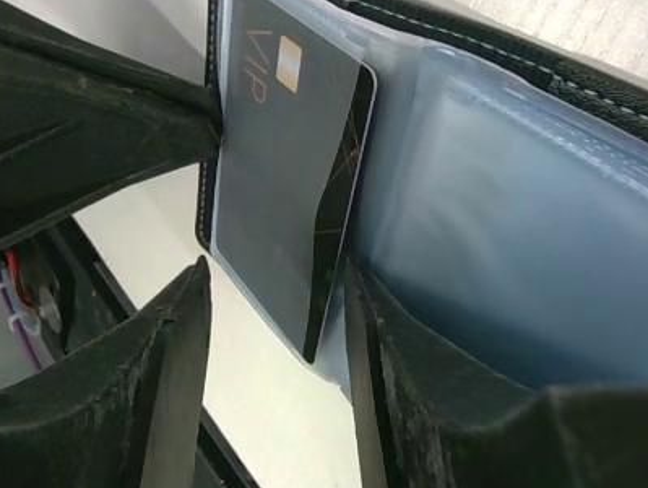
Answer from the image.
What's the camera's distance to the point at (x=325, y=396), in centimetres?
19.0 centimetres
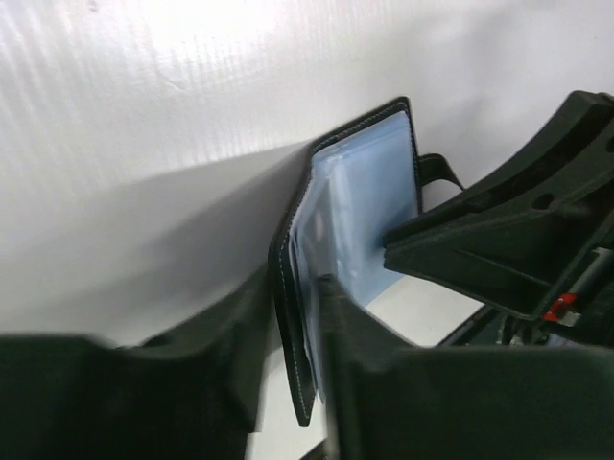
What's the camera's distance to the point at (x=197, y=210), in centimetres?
15.5 centimetres
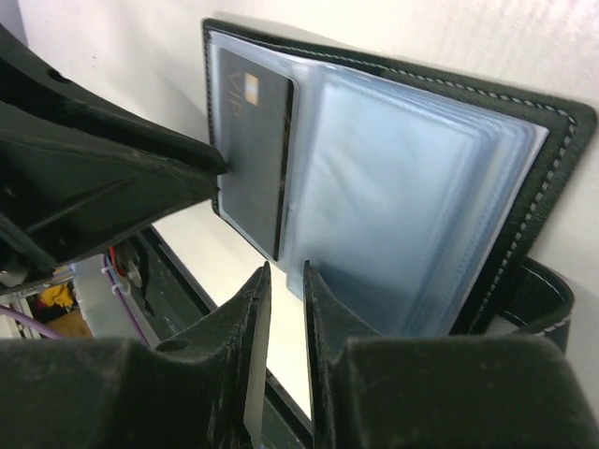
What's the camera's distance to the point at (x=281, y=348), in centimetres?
21.8 centimetres
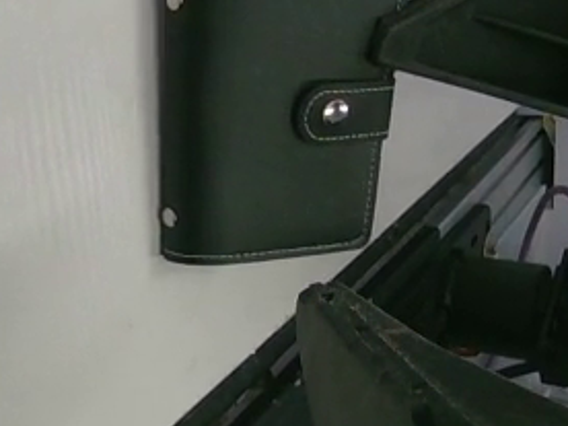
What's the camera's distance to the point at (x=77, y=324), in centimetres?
24.5 centimetres
